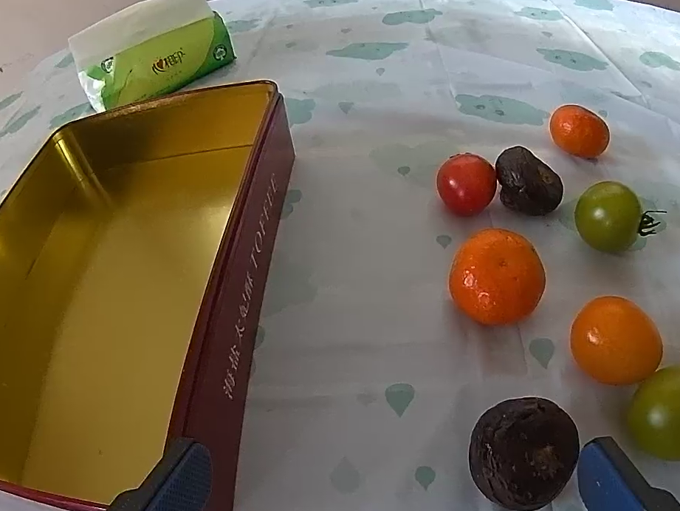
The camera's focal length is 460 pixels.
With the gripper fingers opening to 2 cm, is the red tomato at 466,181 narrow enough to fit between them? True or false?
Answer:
false
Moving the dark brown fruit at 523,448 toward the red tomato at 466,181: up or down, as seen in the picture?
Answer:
up
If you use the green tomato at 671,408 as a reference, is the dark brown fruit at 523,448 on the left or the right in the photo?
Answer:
left
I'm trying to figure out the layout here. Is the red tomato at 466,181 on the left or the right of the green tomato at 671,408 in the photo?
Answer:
left
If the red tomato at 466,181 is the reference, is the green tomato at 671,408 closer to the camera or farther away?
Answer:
closer
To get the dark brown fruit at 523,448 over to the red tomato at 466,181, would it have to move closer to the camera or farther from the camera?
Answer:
farther
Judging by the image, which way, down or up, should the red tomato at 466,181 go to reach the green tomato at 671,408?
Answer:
down
